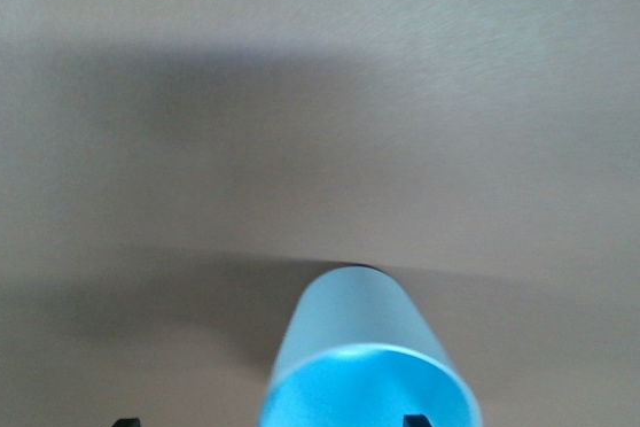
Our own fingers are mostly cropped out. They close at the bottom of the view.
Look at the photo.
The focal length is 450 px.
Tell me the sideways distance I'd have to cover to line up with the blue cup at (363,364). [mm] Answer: right by 43 millimeters
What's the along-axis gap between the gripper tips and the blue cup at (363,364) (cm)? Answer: 6.8 centimeters
